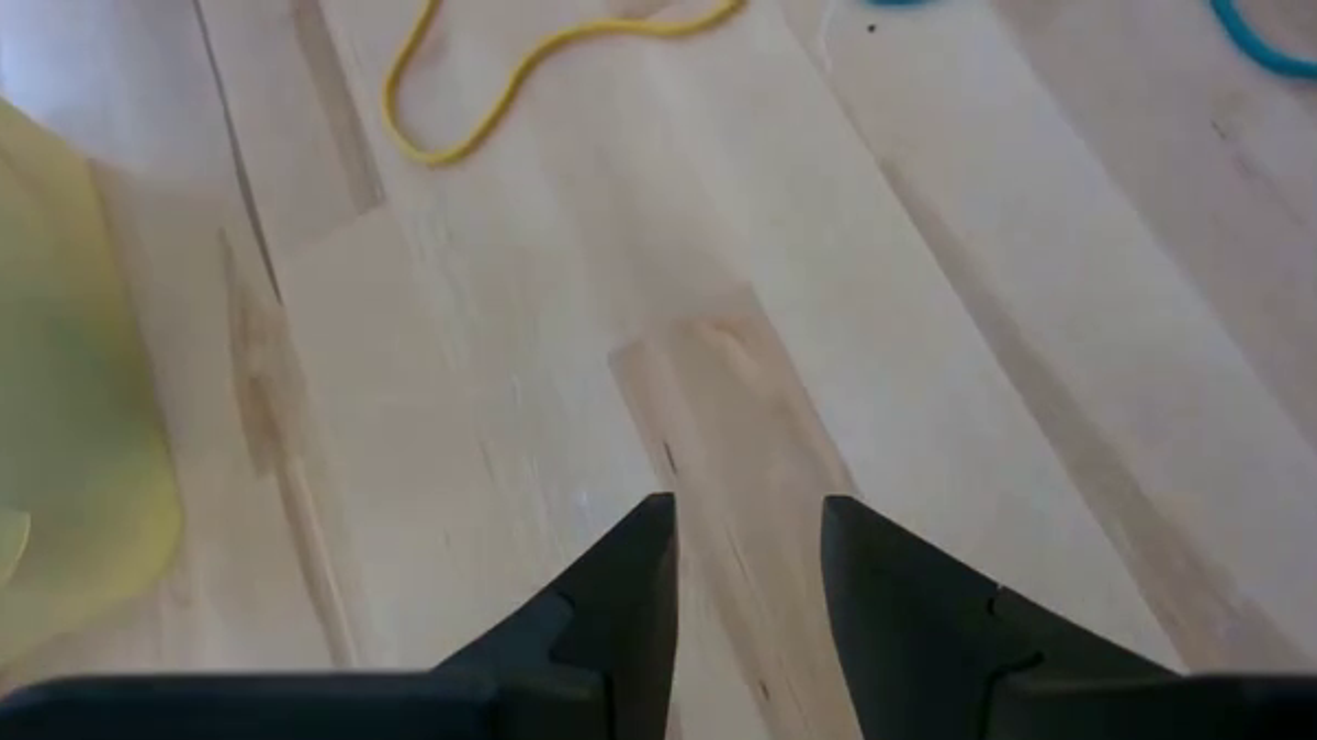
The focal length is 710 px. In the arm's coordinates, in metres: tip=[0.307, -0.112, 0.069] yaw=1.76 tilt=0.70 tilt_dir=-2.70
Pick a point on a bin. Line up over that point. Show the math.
Bin: pixel (58, 418)
Going straight down, the gripper lands at: (786, 567)
Error right in the picture ≈ -0.185 m
Error up in the picture ≈ 0.038 m
Picture right, in the arm's axes = (cos(yaw), sin(yaw)) = (cos(1.76), sin(1.76)) = (-0.188, 0.982)
Picture up, in the arm's axes = (-sin(yaw), cos(yaw)) = (-0.982, -0.188)
Move = error right × picture right + error up × picture up = -0.185 × (-0.188, 0.982) + 0.038 × (-0.982, -0.188) = (-0.003, -0.189) m
Target = tip + move = (0.307, -0.112) + (-0.003, -0.189) = (0.304, -0.301) m
Length of the move = √((-0.003)² + (-0.189)²) = 0.189 m
Lined up already (within 0.02 m)? 0.189 ≥ 0.02, so no
